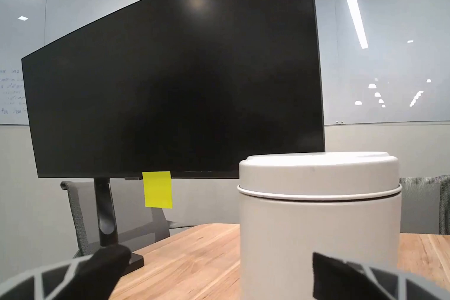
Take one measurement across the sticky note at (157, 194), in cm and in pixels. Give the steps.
True size: about 7.5 cm
Opposite edges: (156, 171), (158, 207)
Size in pixels = sqrt((158 - 156)^2 + (207 - 171)^2) = 36 px
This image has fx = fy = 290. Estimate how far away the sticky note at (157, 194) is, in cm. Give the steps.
Distance = focal length * true size / size in pixels = 290 * 7.5 / 36 = 60.4 cm
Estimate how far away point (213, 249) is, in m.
0.815
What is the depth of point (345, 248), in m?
0.233
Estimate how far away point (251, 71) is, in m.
0.457
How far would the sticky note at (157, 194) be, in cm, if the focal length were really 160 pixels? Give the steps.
Distance = focal length * true size / size in pixels = 160 * 7.5 / 36 = 33.3 cm
